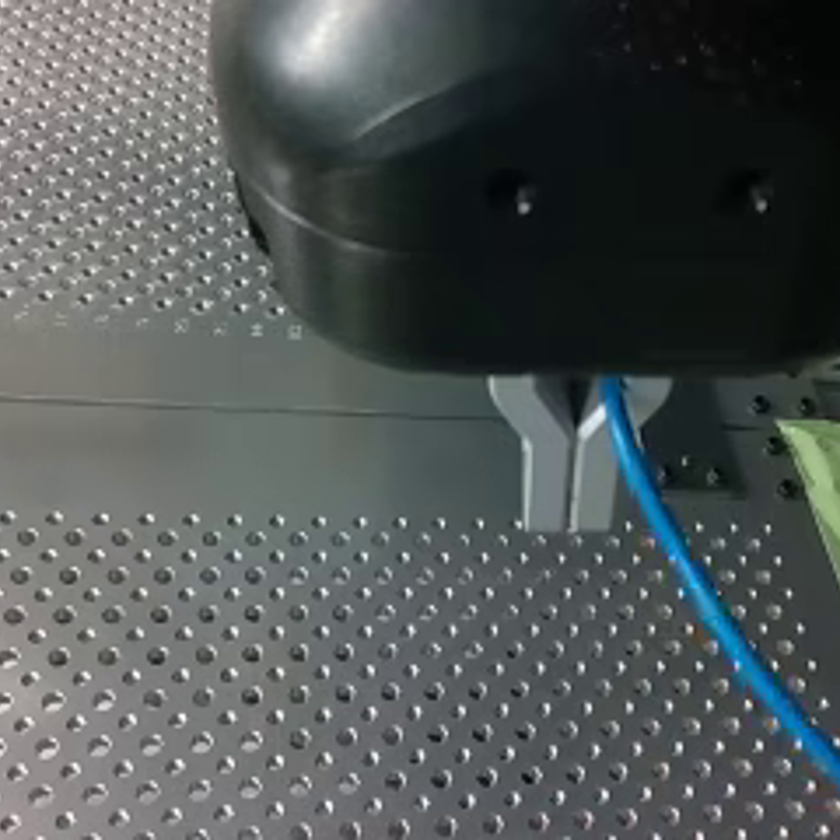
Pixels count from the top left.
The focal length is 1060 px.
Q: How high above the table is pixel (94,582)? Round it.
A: 0 cm
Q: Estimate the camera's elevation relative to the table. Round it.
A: 44 cm
